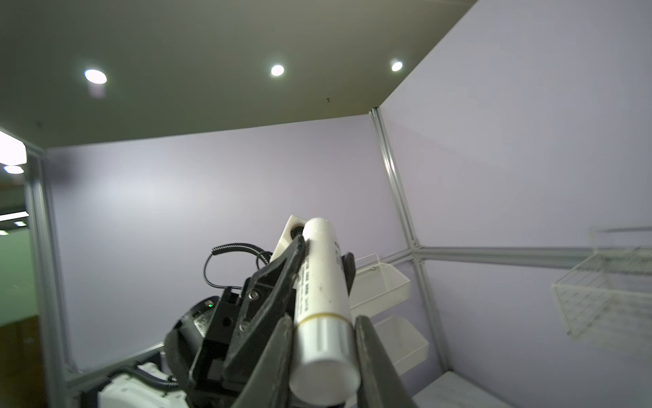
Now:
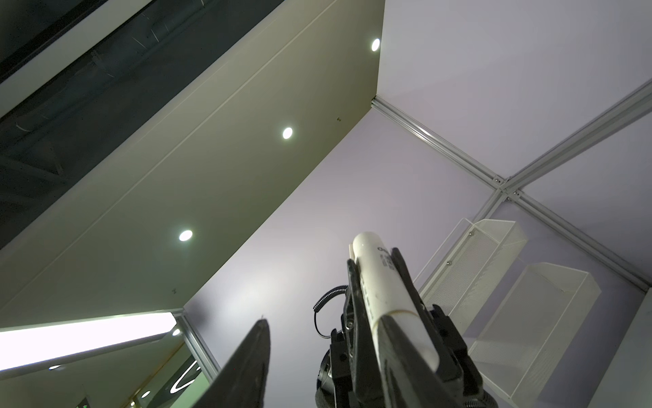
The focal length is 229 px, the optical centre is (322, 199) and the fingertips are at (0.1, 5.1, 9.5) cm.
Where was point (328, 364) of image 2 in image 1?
[201, 314]
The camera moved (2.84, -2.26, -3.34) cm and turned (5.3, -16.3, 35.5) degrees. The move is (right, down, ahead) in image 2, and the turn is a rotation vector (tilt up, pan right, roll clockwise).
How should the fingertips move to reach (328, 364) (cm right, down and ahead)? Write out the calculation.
Match in image 1: (201, 314)
Lens distortion: small, but non-square pixels can throw off triangulation
Depth: about 25.4 cm
Right of the camera: about 0.7 cm
Down from the camera: about 17.1 cm
Offset = (right, down, depth) - fingertips = (0.7, 17.1, 25.4) - (0.1, 5.1, 9.5) = (0.6, 12.0, 15.9) cm
Would closing now pinch that exact spot? no
